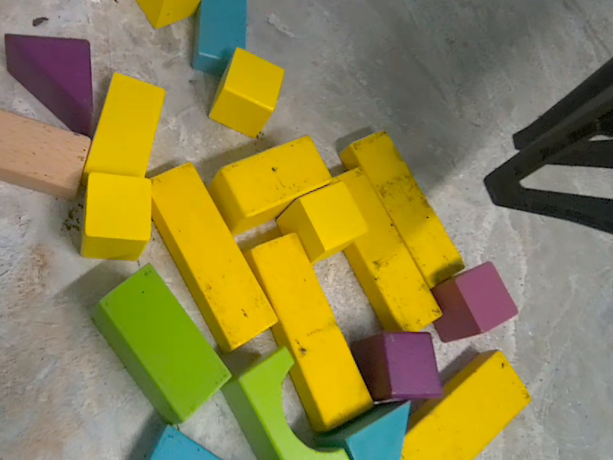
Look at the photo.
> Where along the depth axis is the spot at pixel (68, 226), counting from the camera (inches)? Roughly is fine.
10
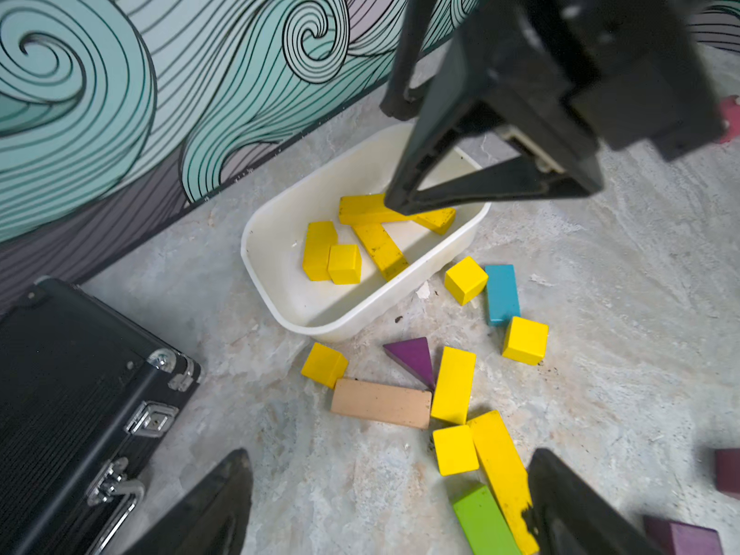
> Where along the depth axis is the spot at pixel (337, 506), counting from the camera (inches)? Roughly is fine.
10
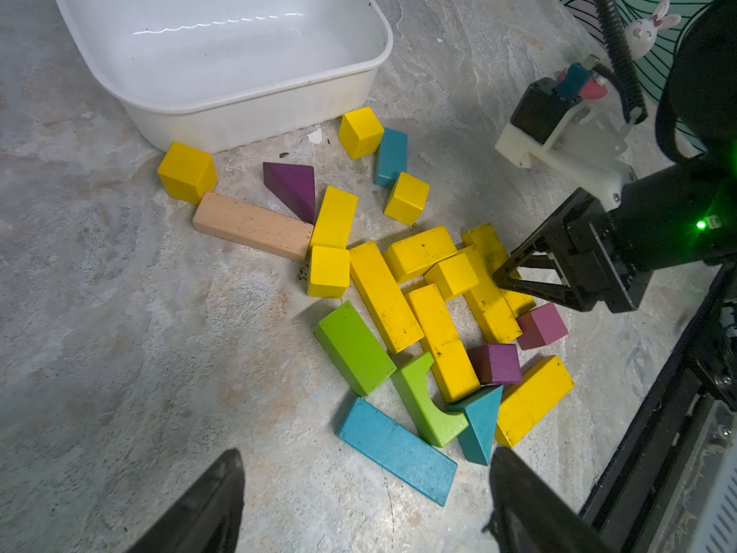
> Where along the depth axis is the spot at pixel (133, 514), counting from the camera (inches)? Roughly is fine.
7
